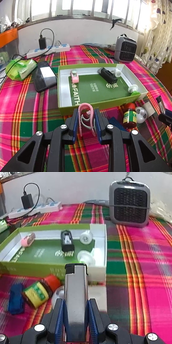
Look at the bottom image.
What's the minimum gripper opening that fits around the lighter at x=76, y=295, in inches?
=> Roughly 0.8 in.
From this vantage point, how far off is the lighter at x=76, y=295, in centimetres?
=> The camera is 11.6 cm from the lighter at x=76, y=295.
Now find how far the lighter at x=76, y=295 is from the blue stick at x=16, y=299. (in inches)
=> My estimate is 4.5 in.
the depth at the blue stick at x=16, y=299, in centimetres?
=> About 18.2 cm from the camera.
